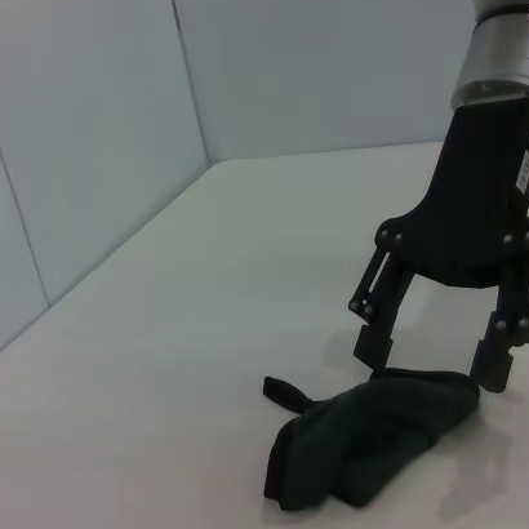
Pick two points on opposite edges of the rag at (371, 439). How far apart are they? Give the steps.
Actual size: about 6.0 cm
Edges: (368, 380), (374, 497)
Apparent size = sqrt((374 - 368)^2 + (497 - 380)^2) = 117 px
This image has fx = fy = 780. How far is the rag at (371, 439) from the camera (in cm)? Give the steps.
Depth = focal length * actual size / apparent size = 780 * 6.0 / 117 = 40.0 cm
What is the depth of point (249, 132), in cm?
101.5
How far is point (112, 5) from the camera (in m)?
0.838
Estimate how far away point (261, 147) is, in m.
1.023
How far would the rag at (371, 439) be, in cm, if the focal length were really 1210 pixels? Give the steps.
Depth = focal length * actual size / apparent size = 1210 * 6.0 / 117 = 62.1 cm
